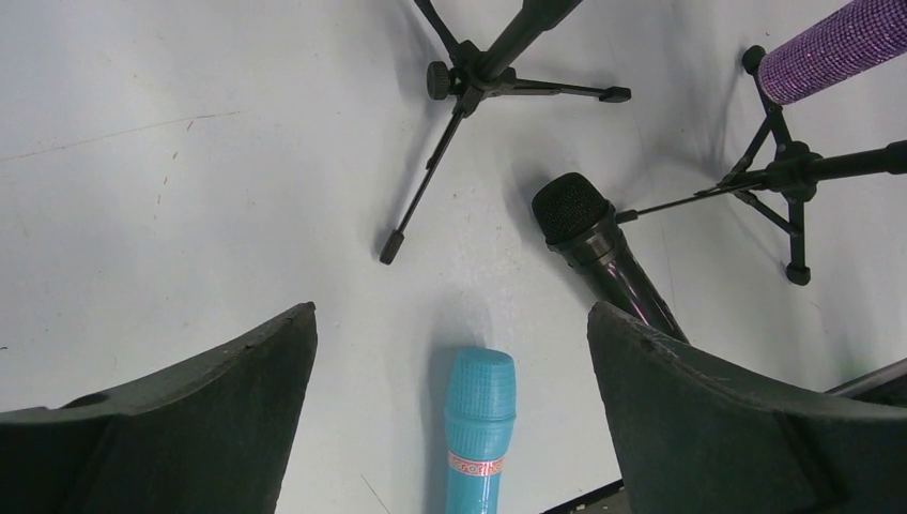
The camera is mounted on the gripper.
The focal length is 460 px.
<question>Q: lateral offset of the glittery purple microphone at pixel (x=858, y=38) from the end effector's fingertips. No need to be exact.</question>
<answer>218 millimetres to the right, approximately.</answer>
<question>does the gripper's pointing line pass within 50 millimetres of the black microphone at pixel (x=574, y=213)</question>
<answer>no</answer>
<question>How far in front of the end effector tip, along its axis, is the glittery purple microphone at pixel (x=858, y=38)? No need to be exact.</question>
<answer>Still 166 millimetres.</answer>
